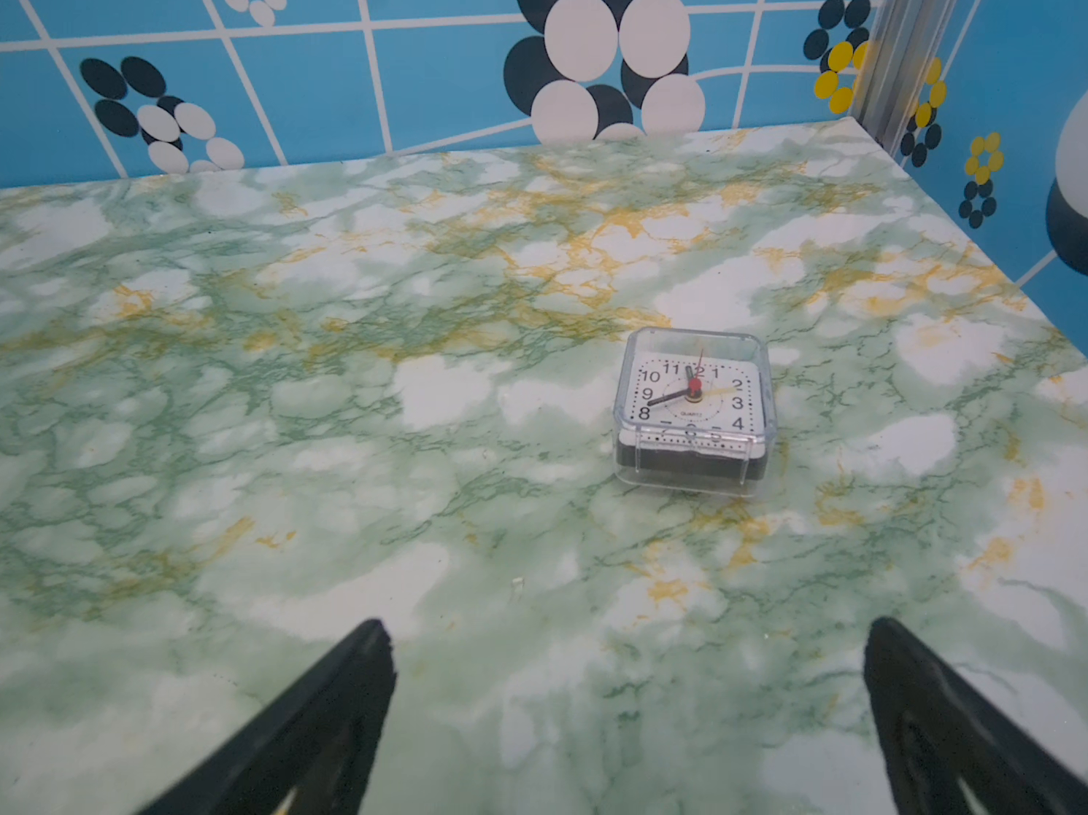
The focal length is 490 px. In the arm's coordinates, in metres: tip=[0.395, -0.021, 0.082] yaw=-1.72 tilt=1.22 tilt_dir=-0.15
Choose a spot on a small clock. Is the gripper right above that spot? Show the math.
Small clock: pixel (692, 412)
Spot straight below the gripper: (609, 718)
Offset right in the picture ~ 0.031 m
Offset up in the picture ~ 0.087 m
Picture right, in the arm's axes = (cos(yaw), sin(yaw)) = (cos(-1.72), sin(-1.72)) = (-0.149, -0.989)
Picture up, in the arm's axes = (-sin(yaw), cos(yaw)) = (0.989, -0.149)
Move = offset right * picture right + offset up * picture up = 0.031 * (-0.149, -0.989) + 0.087 * (0.989, -0.149) = (0.081, -0.044) m
Goal = tip + move = (0.395, -0.021) + (0.081, -0.044) = (0.476, -0.065) m
Distance to move = sqrt(0.081**2 + (-0.044)**2) = 0.092 m
Lined up (within 0.02 m)? 0.092 >= 0.02, so no
